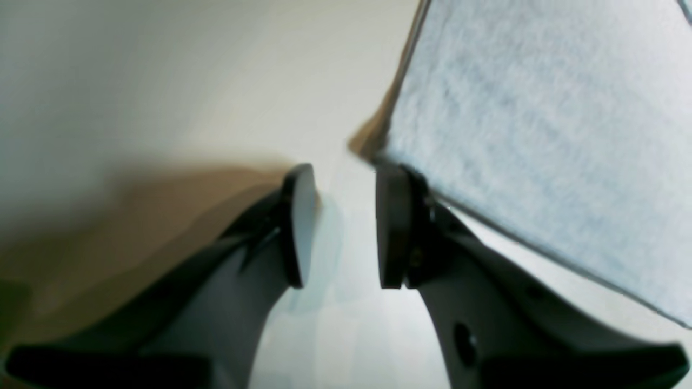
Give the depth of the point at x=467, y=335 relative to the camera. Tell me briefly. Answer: About 0.072 meters.
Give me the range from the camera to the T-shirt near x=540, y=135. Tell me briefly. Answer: Looks like 0.192 meters.
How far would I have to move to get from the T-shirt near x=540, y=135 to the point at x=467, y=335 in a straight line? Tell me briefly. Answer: ~0.171 meters
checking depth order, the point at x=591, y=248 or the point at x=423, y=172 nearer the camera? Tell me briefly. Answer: The nearer one is the point at x=423, y=172.
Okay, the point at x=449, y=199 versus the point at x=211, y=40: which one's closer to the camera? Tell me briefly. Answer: the point at x=211, y=40
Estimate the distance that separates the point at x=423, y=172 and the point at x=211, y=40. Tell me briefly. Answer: That's roughly 0.119 meters.
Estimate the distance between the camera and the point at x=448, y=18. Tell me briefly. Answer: It's 0.179 meters away.
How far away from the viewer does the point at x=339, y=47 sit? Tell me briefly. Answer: Roughly 0.153 meters from the viewpoint.
